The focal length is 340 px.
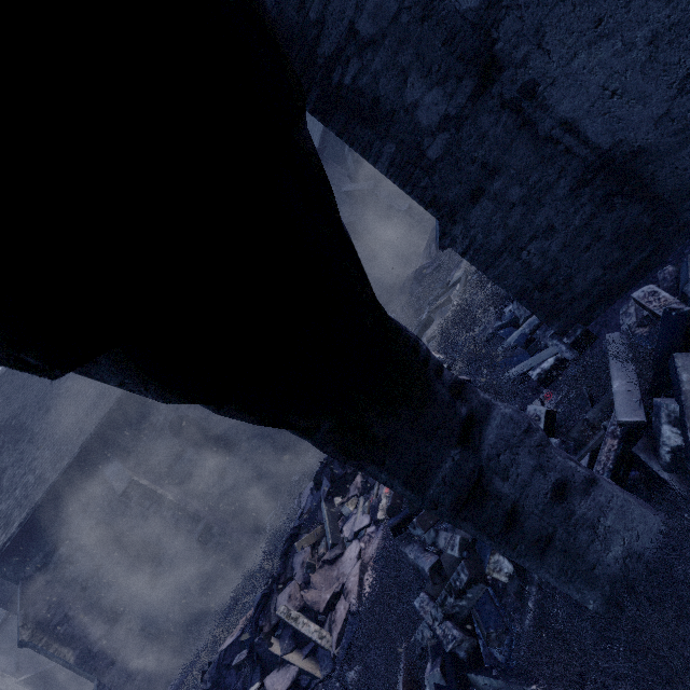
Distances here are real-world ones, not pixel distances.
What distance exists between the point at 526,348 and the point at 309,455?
9.45 m

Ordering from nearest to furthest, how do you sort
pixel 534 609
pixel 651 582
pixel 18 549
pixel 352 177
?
pixel 651 582, pixel 534 609, pixel 18 549, pixel 352 177

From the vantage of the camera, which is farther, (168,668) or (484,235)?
(168,668)

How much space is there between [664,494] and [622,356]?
1.29 m

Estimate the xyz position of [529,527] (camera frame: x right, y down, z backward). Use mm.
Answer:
(1180, 1166, -2201)

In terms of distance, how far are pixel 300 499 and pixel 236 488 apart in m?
4.07

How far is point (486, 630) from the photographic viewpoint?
9.84 feet

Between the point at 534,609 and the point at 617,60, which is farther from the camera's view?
the point at 617,60

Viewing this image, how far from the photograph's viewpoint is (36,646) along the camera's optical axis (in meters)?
10.6

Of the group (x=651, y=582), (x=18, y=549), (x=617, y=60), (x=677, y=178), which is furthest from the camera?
(x=18, y=549)

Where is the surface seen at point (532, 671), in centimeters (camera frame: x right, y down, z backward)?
(139, 243, -257)

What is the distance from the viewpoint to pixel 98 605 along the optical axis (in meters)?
11.8

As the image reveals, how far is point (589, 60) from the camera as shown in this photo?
311 cm

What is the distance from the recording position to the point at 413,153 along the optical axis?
13.0ft

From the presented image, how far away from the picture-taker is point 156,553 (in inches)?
500

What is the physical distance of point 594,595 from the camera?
7.36 feet

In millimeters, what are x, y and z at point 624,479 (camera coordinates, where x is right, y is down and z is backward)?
(2257, 1083, -2783)

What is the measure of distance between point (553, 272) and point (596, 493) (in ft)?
9.67

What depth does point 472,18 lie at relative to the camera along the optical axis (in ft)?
10.8

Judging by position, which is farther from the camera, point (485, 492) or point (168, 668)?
point (168, 668)

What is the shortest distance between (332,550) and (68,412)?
40.4 ft

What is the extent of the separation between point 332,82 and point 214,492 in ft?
44.3

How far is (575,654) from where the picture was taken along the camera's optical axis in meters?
2.43
